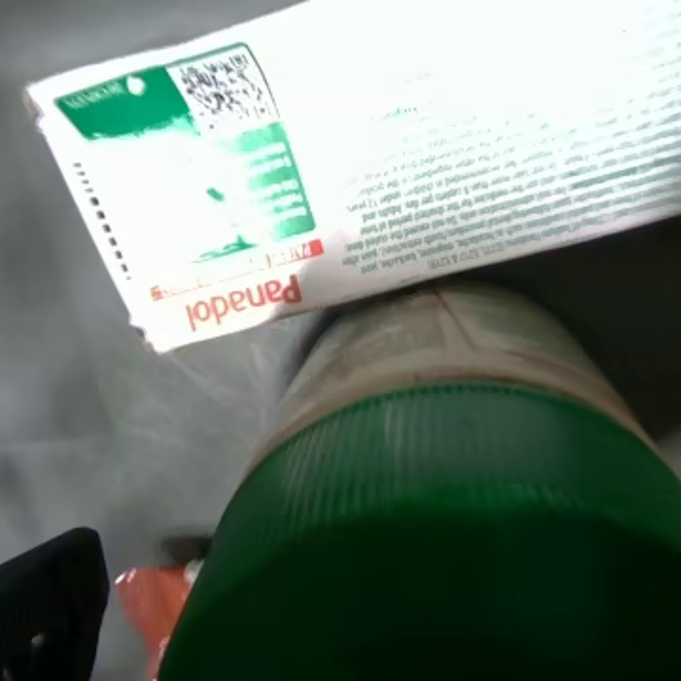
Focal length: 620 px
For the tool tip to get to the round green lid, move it 0.6cm right, 3.3cm up and 3.0cm back.
